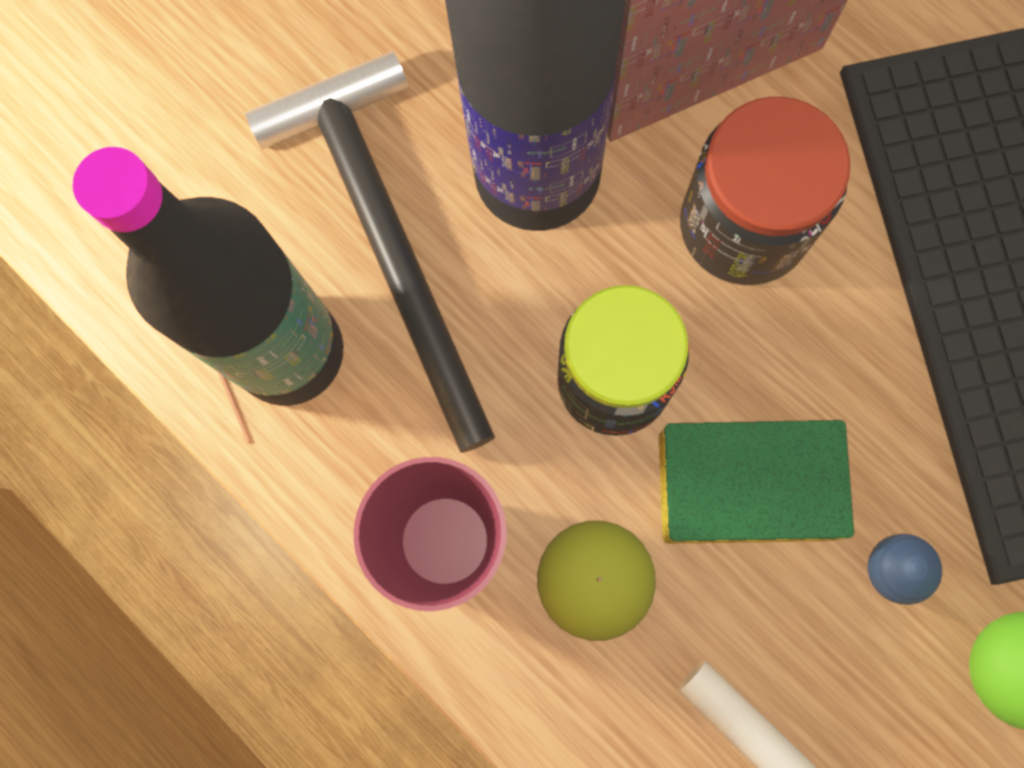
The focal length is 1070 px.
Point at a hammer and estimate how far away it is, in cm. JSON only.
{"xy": [381, 224], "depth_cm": 70.8}
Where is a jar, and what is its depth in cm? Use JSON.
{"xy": [764, 190], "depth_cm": 61.7}
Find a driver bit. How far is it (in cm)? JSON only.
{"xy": [235, 408], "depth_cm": 71.0}
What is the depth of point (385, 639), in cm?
68.1
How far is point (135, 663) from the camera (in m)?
1.28
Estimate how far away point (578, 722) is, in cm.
66.8
